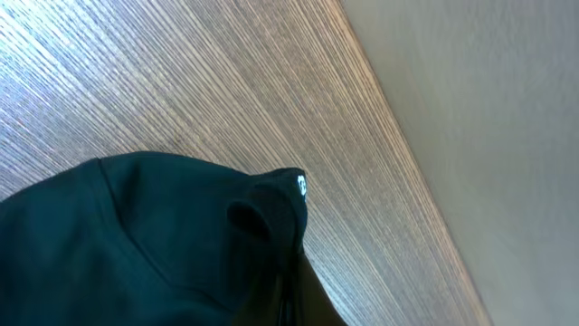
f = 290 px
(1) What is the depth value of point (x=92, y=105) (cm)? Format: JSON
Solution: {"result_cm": 15.5}
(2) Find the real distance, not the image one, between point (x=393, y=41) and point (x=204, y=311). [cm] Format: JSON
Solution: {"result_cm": 22.7}
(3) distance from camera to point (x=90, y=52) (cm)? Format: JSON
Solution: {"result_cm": 15.2}
